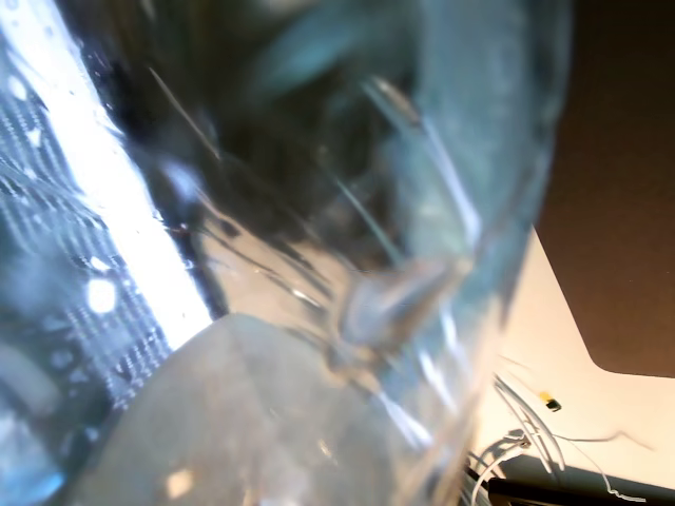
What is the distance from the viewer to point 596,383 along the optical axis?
8.97 inches

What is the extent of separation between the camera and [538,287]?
22.7 cm

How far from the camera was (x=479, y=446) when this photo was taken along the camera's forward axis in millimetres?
343

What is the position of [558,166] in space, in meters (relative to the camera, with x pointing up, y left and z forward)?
(0.054, -0.112, 0.192)

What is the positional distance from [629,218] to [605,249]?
20 mm

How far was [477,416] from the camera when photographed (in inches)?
12.15

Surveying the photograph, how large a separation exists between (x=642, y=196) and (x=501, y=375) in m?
0.150

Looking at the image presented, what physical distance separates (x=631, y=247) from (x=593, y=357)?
71 mm

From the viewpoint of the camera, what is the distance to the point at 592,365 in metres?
0.226

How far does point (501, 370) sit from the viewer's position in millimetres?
275

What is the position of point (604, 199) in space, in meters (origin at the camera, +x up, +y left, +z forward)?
(0.036, -0.128, 0.184)

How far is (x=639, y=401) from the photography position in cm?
21.2

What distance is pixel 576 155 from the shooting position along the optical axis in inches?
7.23

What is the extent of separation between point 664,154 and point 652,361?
10.5cm

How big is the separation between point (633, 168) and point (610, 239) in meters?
0.037

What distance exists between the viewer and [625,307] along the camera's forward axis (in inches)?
7.88

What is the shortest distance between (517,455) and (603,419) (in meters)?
0.093

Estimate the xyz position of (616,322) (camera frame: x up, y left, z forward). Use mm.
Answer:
(-23, -150, 207)

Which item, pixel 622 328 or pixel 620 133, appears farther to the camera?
pixel 622 328
